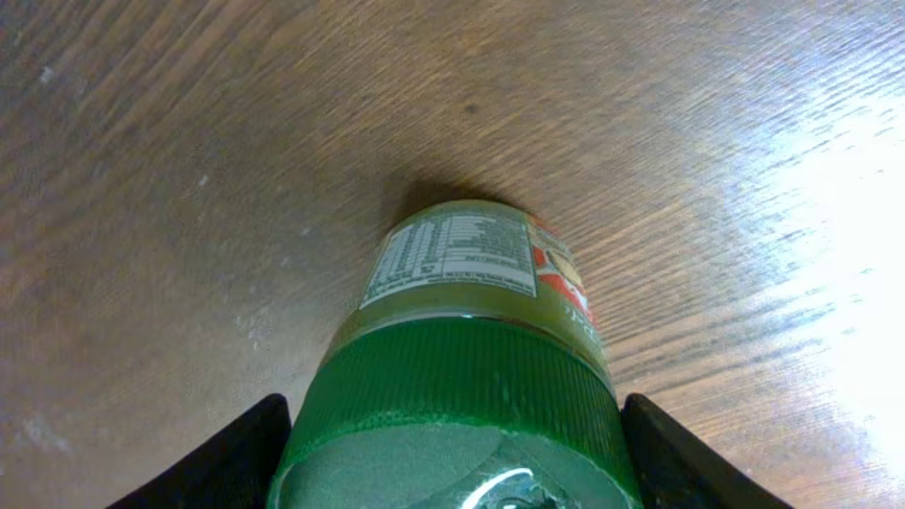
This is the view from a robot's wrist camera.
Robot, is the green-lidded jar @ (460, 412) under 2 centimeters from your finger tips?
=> No.
